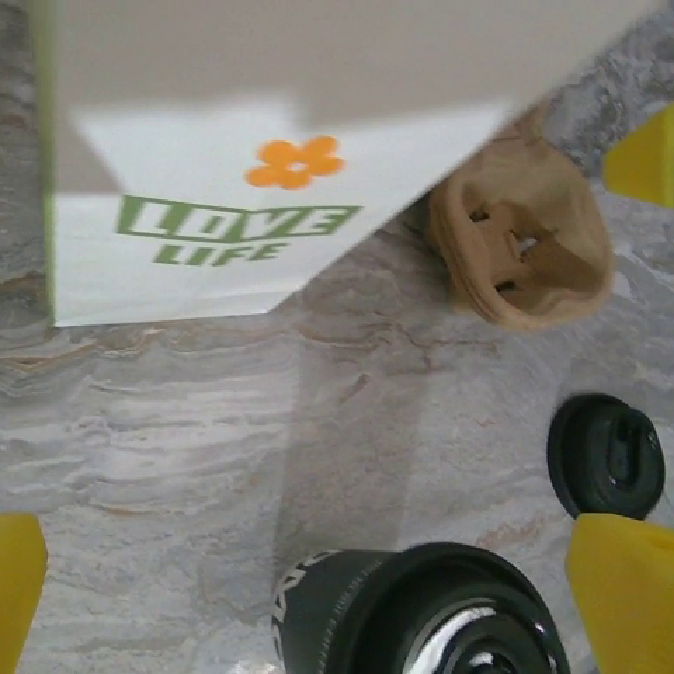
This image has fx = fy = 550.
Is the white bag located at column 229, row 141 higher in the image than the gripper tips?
yes

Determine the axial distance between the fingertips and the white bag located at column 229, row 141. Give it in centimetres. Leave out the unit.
6.3

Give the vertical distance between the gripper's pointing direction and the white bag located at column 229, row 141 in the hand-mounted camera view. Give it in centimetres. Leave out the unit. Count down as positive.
-5.8

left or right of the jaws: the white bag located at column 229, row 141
left

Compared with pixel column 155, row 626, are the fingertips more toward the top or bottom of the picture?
top

